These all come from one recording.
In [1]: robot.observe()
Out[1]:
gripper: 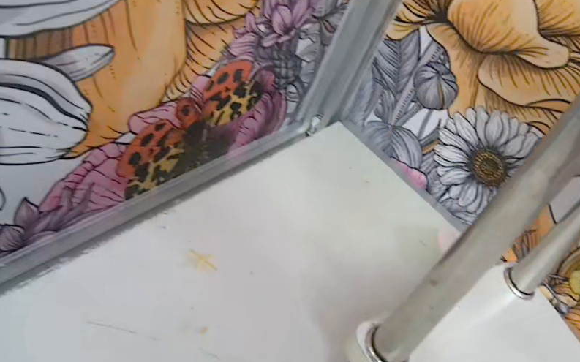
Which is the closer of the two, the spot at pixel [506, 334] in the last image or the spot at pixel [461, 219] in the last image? spot at pixel [506, 334] in the last image
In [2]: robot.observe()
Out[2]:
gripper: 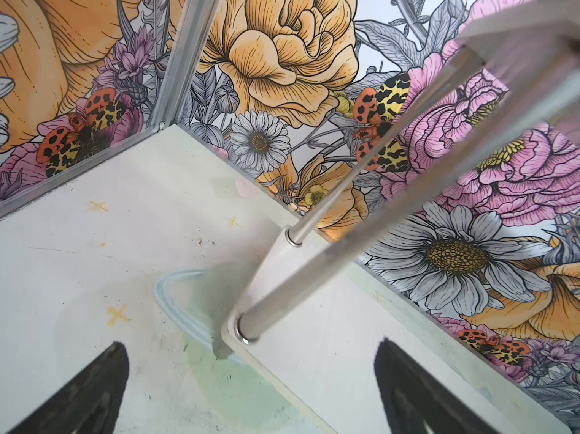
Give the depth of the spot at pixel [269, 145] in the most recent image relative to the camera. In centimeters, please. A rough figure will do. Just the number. 52
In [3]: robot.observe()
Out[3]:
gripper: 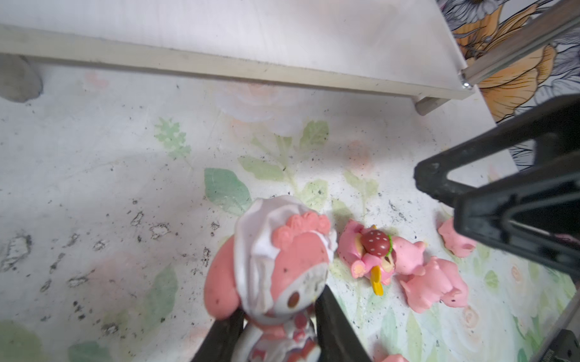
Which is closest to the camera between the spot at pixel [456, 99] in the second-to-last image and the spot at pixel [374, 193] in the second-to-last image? spot at pixel [456, 99] in the second-to-last image
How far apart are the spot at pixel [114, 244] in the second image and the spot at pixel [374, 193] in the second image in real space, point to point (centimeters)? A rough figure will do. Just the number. 46
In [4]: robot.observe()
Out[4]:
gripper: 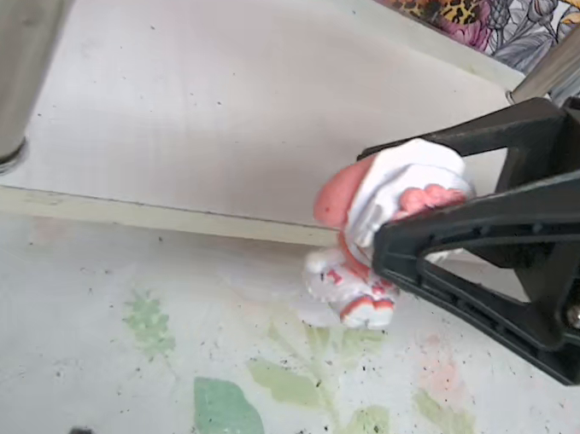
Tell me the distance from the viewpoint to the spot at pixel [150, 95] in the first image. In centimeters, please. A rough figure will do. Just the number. 38
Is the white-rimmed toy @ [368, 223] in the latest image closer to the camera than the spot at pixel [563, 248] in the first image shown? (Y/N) Y
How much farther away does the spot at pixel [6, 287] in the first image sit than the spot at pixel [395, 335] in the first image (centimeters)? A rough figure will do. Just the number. 5
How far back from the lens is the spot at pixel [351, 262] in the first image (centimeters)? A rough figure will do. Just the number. 43
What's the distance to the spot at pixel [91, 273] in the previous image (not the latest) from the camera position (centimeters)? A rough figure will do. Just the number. 13
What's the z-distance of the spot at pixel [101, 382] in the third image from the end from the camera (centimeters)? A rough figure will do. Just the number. 7
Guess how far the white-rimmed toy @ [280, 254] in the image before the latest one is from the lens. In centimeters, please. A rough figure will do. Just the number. 7
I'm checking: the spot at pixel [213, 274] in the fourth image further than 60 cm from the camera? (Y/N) N
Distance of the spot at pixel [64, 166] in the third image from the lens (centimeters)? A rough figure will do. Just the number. 13
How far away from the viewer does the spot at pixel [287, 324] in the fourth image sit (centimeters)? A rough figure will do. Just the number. 35
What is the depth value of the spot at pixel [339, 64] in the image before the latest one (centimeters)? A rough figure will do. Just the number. 19
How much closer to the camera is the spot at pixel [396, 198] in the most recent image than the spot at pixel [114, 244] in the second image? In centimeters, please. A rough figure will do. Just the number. 11
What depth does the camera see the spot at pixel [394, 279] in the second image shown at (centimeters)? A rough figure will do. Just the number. 64
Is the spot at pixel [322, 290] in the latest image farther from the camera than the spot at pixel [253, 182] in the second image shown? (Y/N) N
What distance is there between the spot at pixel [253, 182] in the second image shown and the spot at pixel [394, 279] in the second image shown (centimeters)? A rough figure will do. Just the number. 39
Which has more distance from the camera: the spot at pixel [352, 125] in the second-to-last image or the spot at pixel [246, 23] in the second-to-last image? spot at pixel [352, 125] in the second-to-last image
